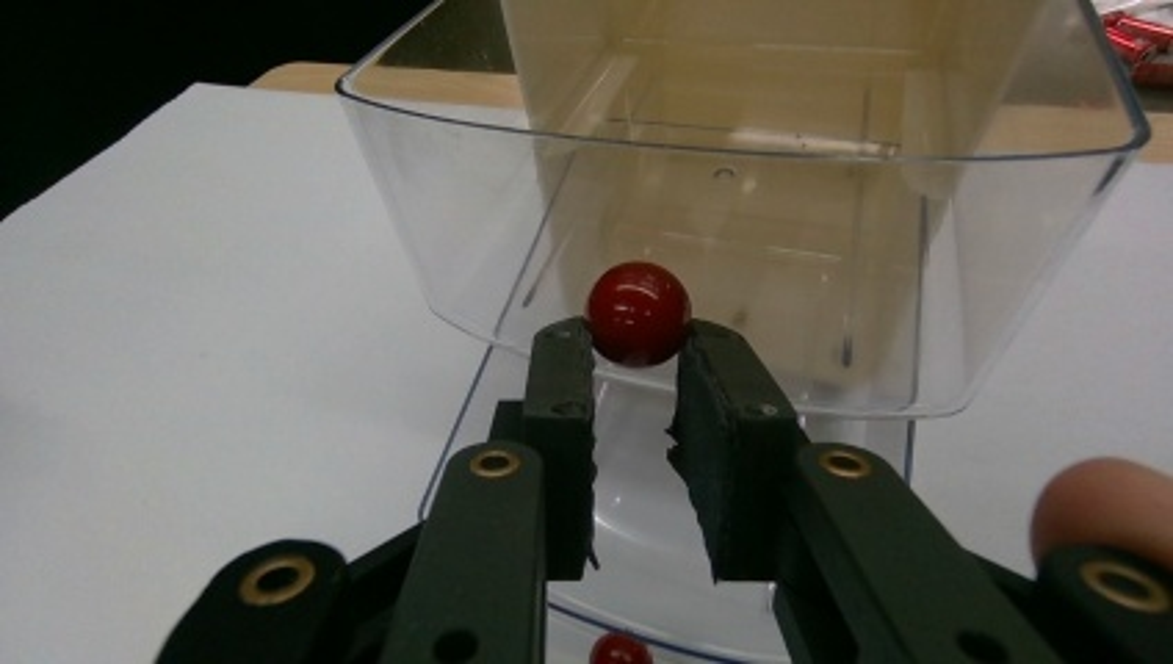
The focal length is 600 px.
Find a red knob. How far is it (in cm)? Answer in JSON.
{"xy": [637, 314], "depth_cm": 10.4}
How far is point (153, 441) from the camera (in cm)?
27.3
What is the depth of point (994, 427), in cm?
22.7
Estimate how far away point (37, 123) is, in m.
0.78
